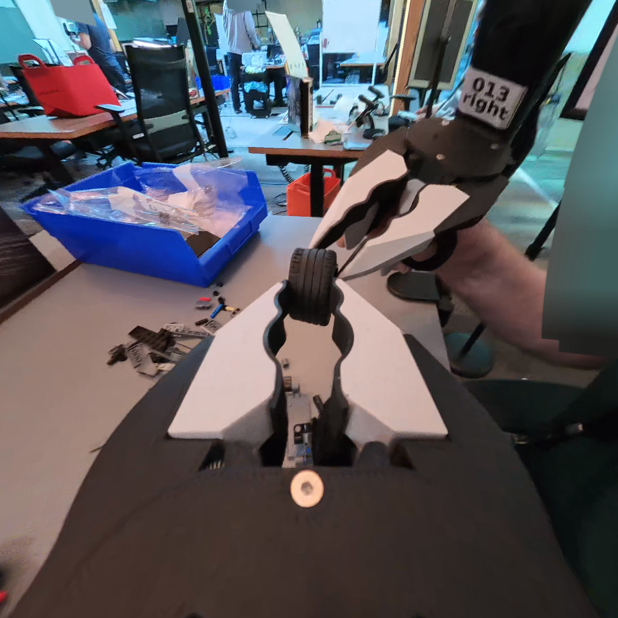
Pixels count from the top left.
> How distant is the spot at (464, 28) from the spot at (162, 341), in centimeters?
about 168.2 cm
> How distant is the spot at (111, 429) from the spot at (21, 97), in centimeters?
about 465.2 cm
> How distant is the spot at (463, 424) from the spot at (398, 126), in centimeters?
about 308.2 cm
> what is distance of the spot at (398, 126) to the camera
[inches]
about 96.8 in
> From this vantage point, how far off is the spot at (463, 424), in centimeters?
about 6.4 cm
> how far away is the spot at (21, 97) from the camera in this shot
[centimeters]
about 285.7 cm
